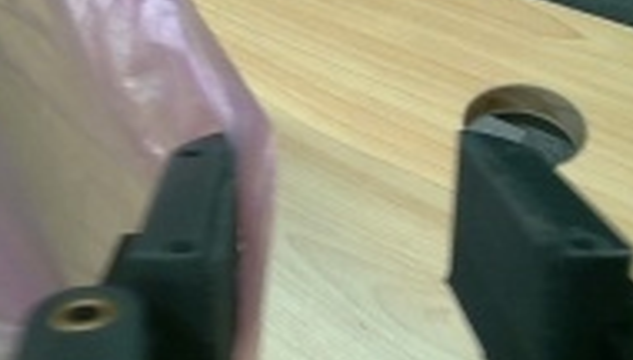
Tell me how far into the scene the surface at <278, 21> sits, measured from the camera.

The camera is 36.1 centimetres from the surface at <278, 21>.

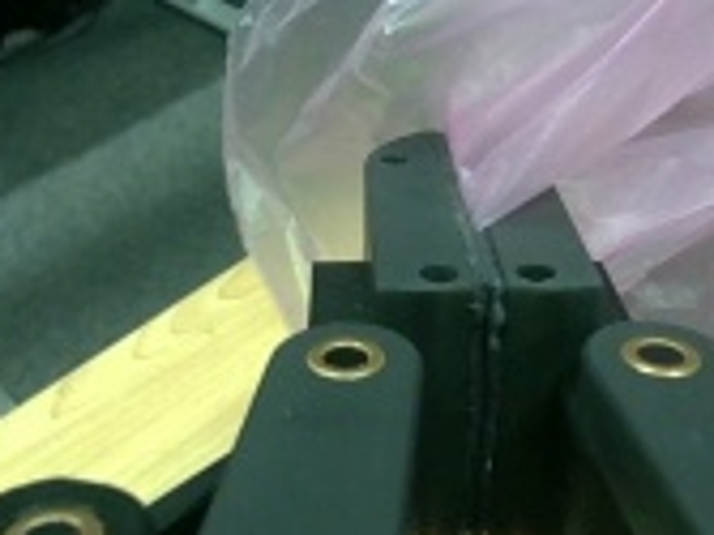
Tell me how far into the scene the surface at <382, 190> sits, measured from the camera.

The camera is 10.1 centimetres from the surface at <382, 190>.

